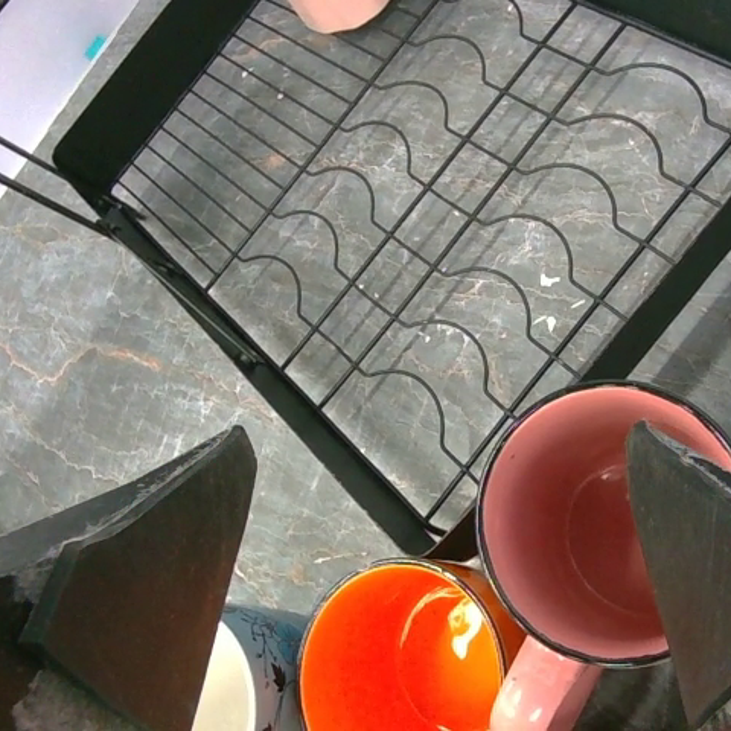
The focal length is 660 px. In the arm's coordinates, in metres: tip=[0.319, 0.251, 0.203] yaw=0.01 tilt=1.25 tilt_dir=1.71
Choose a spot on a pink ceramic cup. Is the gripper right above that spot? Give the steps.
Pink ceramic cup: at (544, 547)
Where the gripper would land: (582, 522)
Error right in the picture ≈ -0.008 m
Error up in the picture ≈ -0.014 m
Picture right, in the arm's axes = (cos(yaw), sin(yaw)) = (cos(0.01), sin(0.01)) = (1.000, 0.010)
Picture up, in the arm's axes = (-sin(yaw), cos(yaw)) = (-0.010, 1.000)
Move = error right · picture right + error up · picture up = -0.008 · (1.000, 0.010) + (-0.014) · (-0.010, 1.000) = (-0.008, -0.014) m
New position = tip + move = (0.319, 0.251) + (-0.008, -0.014) = (0.311, 0.237) m
Distance to move = √((-0.008)² + (-0.014)²) = 0.016 m
Lined up (within 0.02 m)? 0.016 < 0.02, so yes
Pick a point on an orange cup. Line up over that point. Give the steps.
Orange cup: at (413, 638)
Where the gripper would land: (582, 522)
Error right in the picture ≈ -0.080 m
Error up in the picture ≈ -0.051 m
Picture right, in the arm's axes = (cos(yaw), sin(yaw)) = (cos(0.01), sin(0.01)) = (1.000, 0.010)
Picture up, in the arm's axes = (-sin(yaw), cos(yaw)) = (-0.010, 1.000)
Move = error right · picture right + error up · picture up = -0.080 · (1.000, 0.010) + (-0.051) · (-0.010, 1.000) = (-0.079, -0.052) m
New position = tip + move = (0.319, 0.251) + (-0.079, -0.052) = (0.240, 0.199) m
Distance to move = √((-0.079)² + (-0.052)²) = 0.095 m
Lined up to begin with (within 0.02 m)? 0.095 ≥ 0.02, so no
